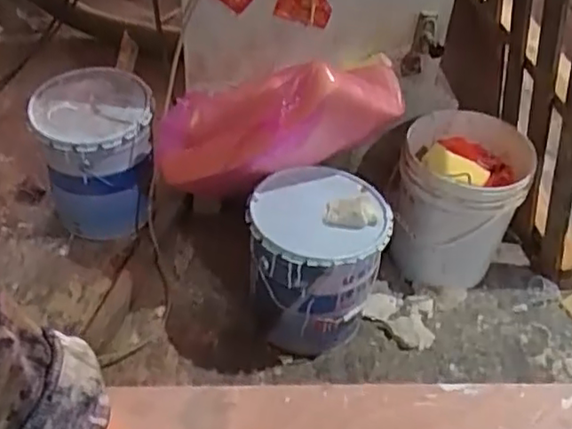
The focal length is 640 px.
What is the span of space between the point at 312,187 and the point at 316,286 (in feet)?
0.779

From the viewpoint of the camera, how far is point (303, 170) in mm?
1464

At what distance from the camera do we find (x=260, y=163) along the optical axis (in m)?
1.402

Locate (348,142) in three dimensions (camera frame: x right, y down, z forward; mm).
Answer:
(141, -163, 1453)

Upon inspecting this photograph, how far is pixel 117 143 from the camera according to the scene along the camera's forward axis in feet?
5.091

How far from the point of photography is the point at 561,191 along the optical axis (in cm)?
150.4

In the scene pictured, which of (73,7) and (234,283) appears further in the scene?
(73,7)

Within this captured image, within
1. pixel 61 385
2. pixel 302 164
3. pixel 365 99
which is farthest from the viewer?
pixel 302 164

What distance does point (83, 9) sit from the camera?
2641 mm

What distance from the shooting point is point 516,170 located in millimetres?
1569

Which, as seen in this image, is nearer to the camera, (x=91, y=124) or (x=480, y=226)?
(x=480, y=226)

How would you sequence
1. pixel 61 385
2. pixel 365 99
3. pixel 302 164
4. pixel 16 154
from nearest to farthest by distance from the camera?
1. pixel 61 385
2. pixel 365 99
3. pixel 302 164
4. pixel 16 154

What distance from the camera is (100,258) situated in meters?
1.729

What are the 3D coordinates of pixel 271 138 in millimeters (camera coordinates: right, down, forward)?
(-30, -157, 1315)

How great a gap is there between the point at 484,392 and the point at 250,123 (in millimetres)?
858

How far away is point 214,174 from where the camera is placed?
1.494m

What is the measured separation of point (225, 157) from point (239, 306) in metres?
0.410

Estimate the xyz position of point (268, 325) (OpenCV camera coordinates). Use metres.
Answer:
(-0.043, 0.277, 1.608)

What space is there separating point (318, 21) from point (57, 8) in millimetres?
1652

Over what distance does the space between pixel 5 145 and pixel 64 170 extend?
23.21 inches

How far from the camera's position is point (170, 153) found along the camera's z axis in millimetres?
1599

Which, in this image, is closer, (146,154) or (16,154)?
(146,154)

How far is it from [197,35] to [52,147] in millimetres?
441
